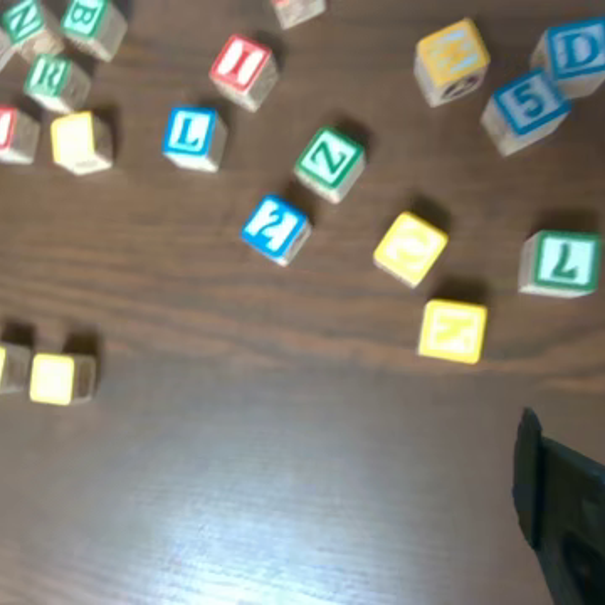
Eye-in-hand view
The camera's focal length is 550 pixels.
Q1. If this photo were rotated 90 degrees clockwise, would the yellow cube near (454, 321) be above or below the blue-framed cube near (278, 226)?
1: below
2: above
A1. 1

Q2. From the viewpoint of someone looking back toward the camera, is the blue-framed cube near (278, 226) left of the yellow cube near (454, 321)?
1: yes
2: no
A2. 2

